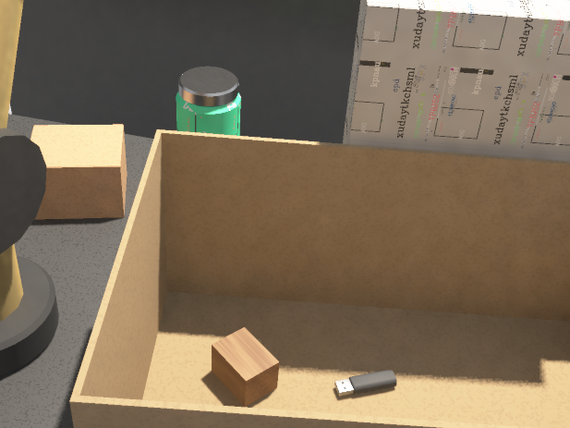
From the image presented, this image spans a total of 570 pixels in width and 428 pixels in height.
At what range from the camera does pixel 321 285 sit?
0.699m

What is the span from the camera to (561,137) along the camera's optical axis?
0.609m

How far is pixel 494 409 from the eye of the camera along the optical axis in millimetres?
631

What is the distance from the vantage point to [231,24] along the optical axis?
1053 millimetres

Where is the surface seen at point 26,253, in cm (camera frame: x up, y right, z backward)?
(-3.7, -24.1, -74.8)

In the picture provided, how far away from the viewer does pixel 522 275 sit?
683mm

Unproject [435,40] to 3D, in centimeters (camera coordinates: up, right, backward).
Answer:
(12.3, 10.7, -56.2)

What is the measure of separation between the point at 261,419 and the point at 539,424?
304 mm

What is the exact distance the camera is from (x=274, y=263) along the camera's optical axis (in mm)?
686

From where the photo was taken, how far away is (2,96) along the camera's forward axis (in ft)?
1.796

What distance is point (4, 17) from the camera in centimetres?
52.4

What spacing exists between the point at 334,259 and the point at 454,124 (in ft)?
0.516

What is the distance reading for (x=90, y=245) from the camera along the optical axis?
763 mm

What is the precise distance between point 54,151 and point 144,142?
15.0 centimetres

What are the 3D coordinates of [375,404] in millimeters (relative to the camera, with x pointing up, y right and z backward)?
(-150, 71, -627)
